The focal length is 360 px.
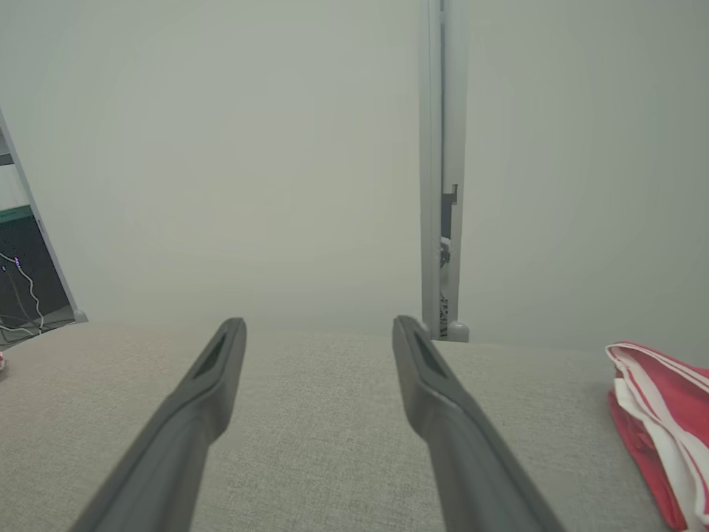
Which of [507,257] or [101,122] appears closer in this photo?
[507,257]

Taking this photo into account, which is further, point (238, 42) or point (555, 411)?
point (238, 42)

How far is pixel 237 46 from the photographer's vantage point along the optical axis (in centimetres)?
63.6

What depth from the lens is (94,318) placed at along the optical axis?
93.2 cm

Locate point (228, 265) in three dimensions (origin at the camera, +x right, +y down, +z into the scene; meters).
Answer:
(-0.277, -0.001, 0.778)

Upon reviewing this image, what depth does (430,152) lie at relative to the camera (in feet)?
2.069

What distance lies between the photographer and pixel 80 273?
891 mm

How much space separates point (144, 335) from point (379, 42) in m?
0.568

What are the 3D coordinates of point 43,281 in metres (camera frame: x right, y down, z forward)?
(-1.264, 0.059, 1.339)

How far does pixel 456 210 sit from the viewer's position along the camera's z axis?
2.150 ft

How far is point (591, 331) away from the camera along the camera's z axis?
0.657m

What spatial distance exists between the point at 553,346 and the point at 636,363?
42.5 centimetres

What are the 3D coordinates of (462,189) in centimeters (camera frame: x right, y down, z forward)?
(17.7, -12.6, 64.1)

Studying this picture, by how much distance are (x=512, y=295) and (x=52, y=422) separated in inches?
26.84

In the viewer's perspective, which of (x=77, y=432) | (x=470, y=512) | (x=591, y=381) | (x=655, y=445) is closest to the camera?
(x=470, y=512)

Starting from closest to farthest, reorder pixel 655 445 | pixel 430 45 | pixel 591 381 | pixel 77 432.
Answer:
pixel 655 445
pixel 77 432
pixel 591 381
pixel 430 45

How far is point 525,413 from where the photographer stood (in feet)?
0.961

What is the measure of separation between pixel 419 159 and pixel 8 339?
178.1 cm

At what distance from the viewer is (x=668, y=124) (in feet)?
1.783

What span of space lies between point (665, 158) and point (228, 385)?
688mm

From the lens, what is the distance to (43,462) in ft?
0.833

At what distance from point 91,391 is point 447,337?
59.3cm

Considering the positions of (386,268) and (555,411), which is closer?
(555,411)
